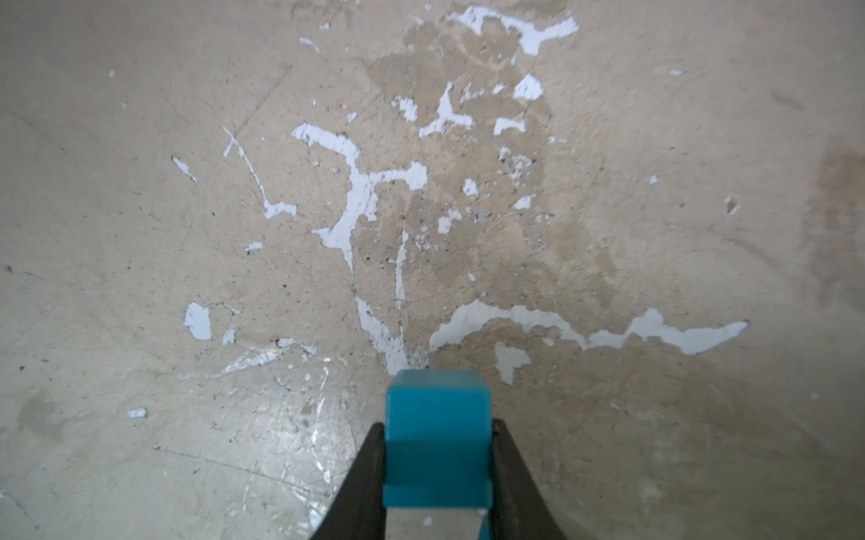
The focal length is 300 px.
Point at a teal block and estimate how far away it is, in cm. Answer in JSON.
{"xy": [439, 409], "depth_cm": 8.4}
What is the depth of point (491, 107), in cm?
15.6
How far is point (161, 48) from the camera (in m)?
0.164
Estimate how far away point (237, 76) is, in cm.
16.0
